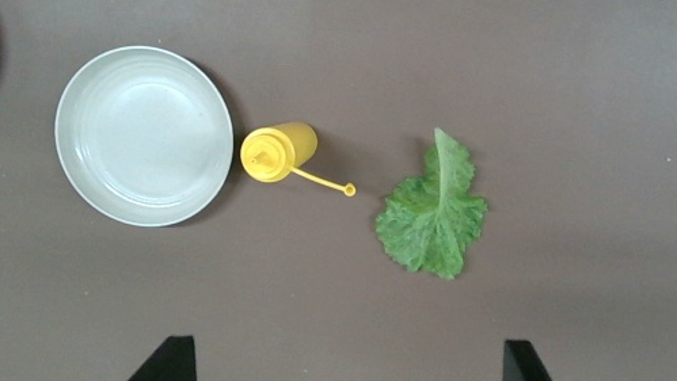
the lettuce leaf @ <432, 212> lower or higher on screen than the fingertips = higher
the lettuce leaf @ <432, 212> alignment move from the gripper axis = 6.2 centimetres to the right; 4.4 centimetres down
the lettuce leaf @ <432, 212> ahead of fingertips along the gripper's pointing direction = 41.0 centimetres
